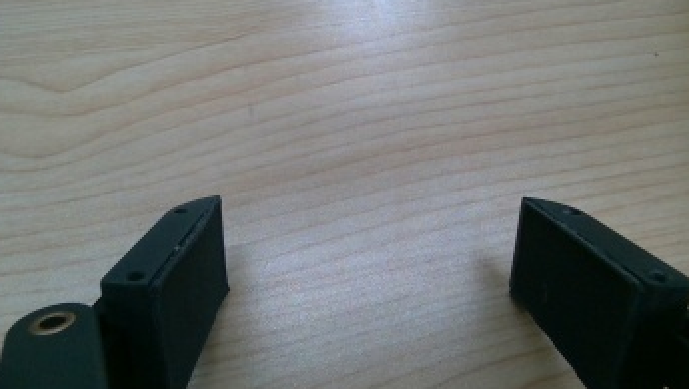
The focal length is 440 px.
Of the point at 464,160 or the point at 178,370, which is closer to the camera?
the point at 178,370

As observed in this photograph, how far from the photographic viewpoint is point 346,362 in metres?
0.10

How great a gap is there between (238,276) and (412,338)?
0.04 m

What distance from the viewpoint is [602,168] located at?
0.408 ft

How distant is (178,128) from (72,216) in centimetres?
3.7

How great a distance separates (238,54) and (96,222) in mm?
69

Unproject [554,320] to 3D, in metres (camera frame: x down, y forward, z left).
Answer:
(0.023, 0.080, -0.039)

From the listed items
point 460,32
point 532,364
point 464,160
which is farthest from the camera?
point 460,32

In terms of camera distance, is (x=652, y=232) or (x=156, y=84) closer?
(x=652, y=232)

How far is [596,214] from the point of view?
0.385 ft

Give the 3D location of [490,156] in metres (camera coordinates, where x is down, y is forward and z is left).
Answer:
(-0.011, 0.125, -0.042)

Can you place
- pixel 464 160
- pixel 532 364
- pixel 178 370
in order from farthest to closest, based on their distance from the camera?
pixel 464 160 → pixel 532 364 → pixel 178 370

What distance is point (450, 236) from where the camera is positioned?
0.11m

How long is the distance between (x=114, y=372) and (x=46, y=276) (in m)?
0.06

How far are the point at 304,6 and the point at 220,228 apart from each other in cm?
9.8

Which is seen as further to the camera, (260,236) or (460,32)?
(460,32)

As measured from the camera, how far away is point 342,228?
0.11 meters

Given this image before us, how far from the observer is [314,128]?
0.13 m

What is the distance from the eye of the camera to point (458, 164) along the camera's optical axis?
0.406 ft

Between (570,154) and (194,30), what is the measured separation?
0.13 m

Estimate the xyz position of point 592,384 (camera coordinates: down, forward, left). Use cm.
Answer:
(3.1, 7.0, -4.0)

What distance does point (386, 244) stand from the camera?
0.366 ft

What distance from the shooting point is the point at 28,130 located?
126mm
